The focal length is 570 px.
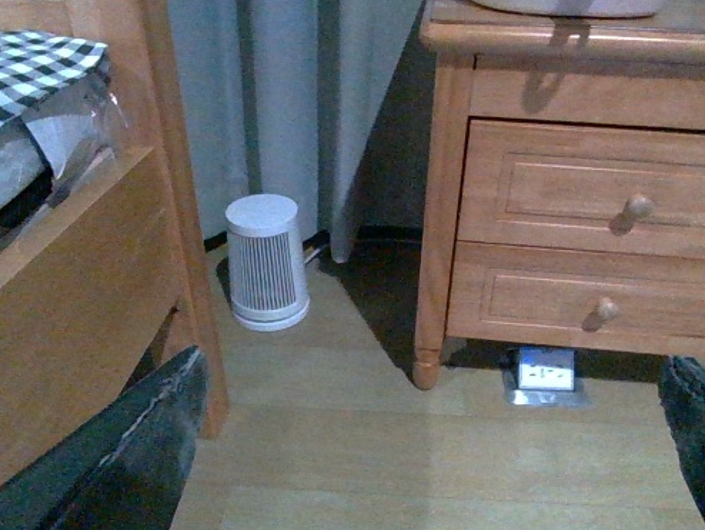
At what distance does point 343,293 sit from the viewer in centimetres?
105.4

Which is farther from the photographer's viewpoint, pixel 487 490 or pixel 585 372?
pixel 585 372

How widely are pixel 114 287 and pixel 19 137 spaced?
0.131m

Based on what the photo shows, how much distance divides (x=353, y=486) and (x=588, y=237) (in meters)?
0.416

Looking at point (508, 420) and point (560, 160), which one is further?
point (508, 420)

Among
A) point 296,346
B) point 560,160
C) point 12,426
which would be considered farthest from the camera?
point 296,346

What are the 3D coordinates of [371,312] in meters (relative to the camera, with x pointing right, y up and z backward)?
(0.035, -0.082, -1.004)

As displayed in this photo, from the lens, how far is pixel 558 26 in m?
0.531

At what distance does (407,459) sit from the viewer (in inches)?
29.34

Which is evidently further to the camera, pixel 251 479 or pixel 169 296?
pixel 251 479

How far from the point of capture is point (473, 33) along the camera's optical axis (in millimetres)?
534

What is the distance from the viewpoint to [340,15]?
847 millimetres

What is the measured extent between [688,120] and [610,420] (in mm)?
429

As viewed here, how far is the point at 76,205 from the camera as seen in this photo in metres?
0.428

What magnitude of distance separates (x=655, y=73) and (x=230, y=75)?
25.21 inches

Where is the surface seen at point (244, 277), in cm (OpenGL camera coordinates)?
(-17.3, -2.1, -93.4)

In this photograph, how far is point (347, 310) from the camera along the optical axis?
100.9 cm

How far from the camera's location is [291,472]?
0.733 m

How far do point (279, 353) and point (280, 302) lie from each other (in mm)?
88

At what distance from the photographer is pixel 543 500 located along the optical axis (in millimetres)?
689

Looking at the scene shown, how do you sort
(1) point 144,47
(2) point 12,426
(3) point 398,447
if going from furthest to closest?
(3) point 398,447, (1) point 144,47, (2) point 12,426

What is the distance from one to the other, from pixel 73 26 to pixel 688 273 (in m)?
0.688

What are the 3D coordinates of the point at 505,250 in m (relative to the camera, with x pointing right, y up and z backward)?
(0.185, 0.017, -0.677)
